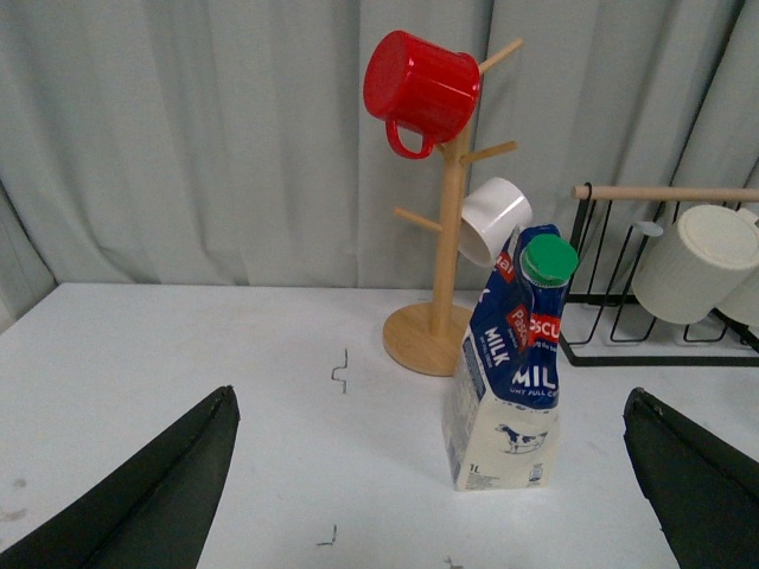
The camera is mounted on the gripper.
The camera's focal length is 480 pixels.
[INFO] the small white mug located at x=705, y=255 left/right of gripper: Right
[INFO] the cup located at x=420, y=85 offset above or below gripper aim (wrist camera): 2.7 cm up
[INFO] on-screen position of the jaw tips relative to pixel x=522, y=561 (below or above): Above
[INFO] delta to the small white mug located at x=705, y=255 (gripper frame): 27.5 cm right, then 10.8 cm down, then 29.2 cm forward
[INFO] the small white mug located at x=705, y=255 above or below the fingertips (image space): Above
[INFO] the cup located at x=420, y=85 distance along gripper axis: 30.1 cm
